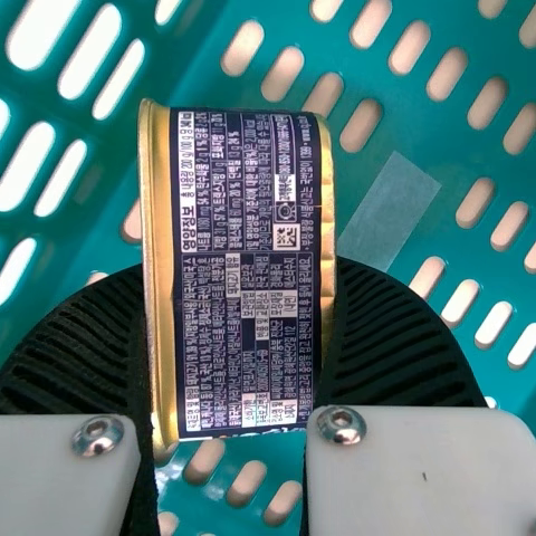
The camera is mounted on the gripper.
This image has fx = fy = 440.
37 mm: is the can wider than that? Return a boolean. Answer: true
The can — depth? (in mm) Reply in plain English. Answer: Depth: 109 mm.
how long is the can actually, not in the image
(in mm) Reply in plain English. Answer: Around 80 mm, longest side.
